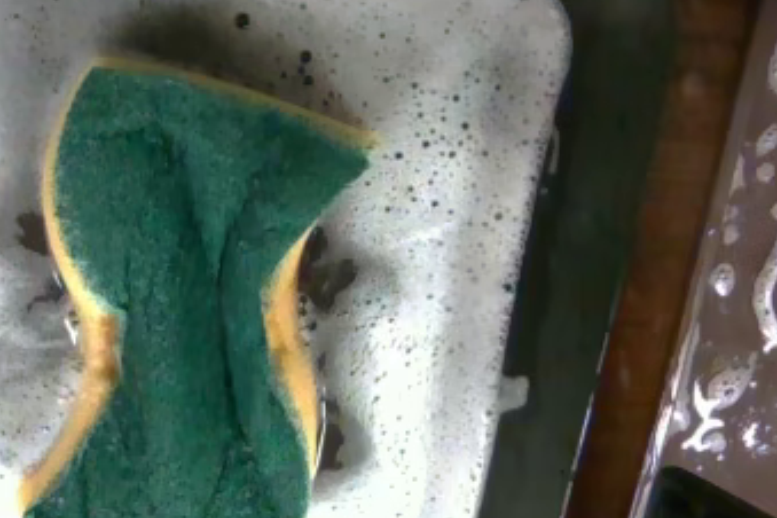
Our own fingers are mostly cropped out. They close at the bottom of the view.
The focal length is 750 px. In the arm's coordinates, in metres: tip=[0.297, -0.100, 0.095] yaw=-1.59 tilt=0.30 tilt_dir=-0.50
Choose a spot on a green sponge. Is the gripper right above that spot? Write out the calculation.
Green sponge: pixel (195, 331)
Where the gripper would land: (236, 345)
Error right in the picture ≈ -0.009 m
Error up in the picture ≈ 0.004 m
Picture right, in the arm's axes = (cos(yaw), sin(yaw)) = (cos(-1.59), sin(-1.59)) = (-0.019, -1.000)
Picture up, in the arm's axes = (-sin(yaw), cos(yaw)) = (1.000, -0.019)
Move = error right × picture right + error up × picture up = -0.009 × (-0.019, -1.000) + 0.004 × (1.000, -0.019) = (0.004, 0.009) m
Goal = tip + move = (0.297, -0.100) + (0.004, 0.009) = (0.301, -0.091) m
Length of the move = √(0.004² + 0.009²) = 0.010 m
Lined up (within 0.02 m)? 0.010 < 0.02, so yes
